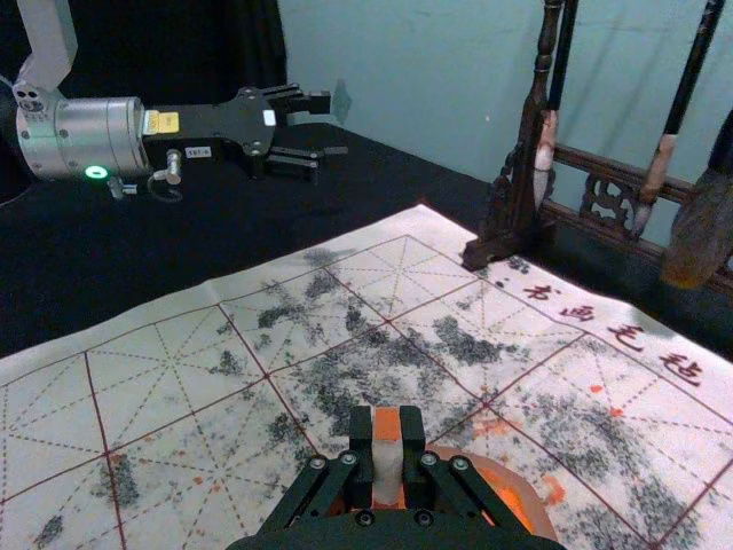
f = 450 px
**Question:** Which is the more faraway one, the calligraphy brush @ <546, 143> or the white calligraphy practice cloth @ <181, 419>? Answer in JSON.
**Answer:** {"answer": "calligraphy brush"}

